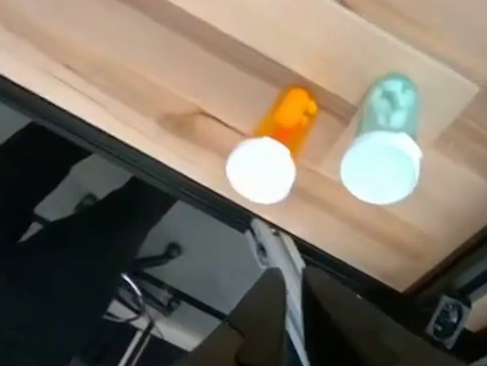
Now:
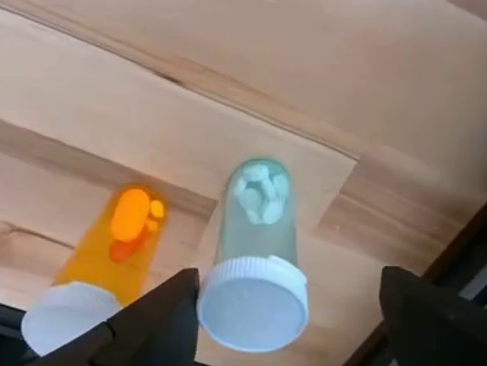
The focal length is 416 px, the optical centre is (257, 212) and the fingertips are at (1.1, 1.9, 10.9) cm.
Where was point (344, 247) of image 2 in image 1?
[455, 162]
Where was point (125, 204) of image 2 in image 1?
[290, 98]
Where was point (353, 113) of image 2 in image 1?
[485, 45]
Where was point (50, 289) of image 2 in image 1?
[245, 141]
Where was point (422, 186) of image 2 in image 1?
out of view
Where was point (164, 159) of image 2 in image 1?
[323, 68]
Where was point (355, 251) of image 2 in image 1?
[464, 167]
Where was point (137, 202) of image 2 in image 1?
[299, 99]
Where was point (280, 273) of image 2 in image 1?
[405, 144]
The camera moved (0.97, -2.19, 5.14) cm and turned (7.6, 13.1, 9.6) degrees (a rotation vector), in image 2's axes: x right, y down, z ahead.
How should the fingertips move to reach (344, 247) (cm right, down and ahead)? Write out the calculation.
Same point in image 1: (455, 162)
Lens distortion: small
Without the rotation = (455, 162) rotated by (-7.6, -13.1, -9.6) degrees = (341, 197)
Disparity in y = 197 − 247 = -50 px
Pixels from centre = 197 − 212 = -15 px
Depth = (focal length × move down − pixels from centre × move ahead) ÷ disparity = (416 × (-2.19) − (-15) × 5.14) ÷ (-50) = (-911.04 − (-77.1)) ÷ (-50) = -833.94 ÷ (-50) = 16.7 cm
Right of the camera = (x − centre x) × depth ÷ focal length = (344 − 257) × 16.7 ÷ 416 = 3.5 cm
Down from the camera = (y − centre y) × depth ÷ focal length = (247 − 212) × 16.7 ÷ 416 = 1.4 cm
From the fingertips = (right, down, depth) − fingertips = (3.5, 1.4, 16.7) − (1.1, 1.9, 10.9) = (2.4, -0.5, 5.8) cm
If I closed now, would that point be between the fingertips? no
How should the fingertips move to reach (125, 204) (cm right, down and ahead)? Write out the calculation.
Same point in image 1: (290, 98)
Lens distortion: small
Without the rotation = (290, 98) rotated by (-7.6, -13.1, -9.6) degrees = (180, 159)
Disparity in x = 180 − 125 = 55 px
Pixels from centre = 180 − 257 = -77 px
Depth = (focal length × move right − pixels from centre × move ahead) ÷ disparity = (416 × 0.97 − (-77) × 5.14) ÷ 55 = (403.52 − (-395.78)) ÷ 55 = 799.3 ÷ 55 = 14.5 cm
Right of the camera = (x − centre x) × depth ÷ focal length = (125 − 257) × 14.5 ÷ 416 = -4.6 cm
Down from the camera = (y − centre y) × depth ÷ focal length = (204 − 212) × 14.5 ÷ 416 = -0.3 cm
From the fingertips = (right, down, depth) − fingertips = (-4.6, -0.3, 14.5) − (1.1, 1.9, 10.9) = (-5.7, -2.2, 3.6) cm
If I closed now, would that point be between the fingertips? no
